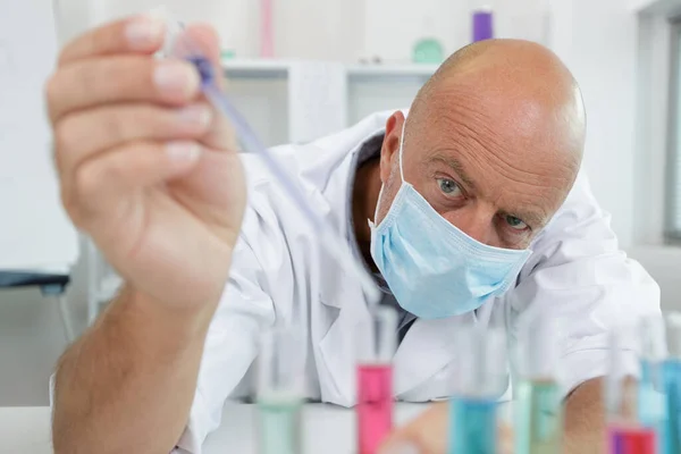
Prompt: The mask ear loop at pixel (383, 185) — depth?
Options: 99.2 cm | 186.9 cm
Response: 99.2 cm

Prompt: Quick check: how far is the mask ear loop at pixel (383, 185) from the blue surgical mask at pixel (436, 259)?
Options: 11.6 cm | 5.9 cm
Response: 11.6 cm

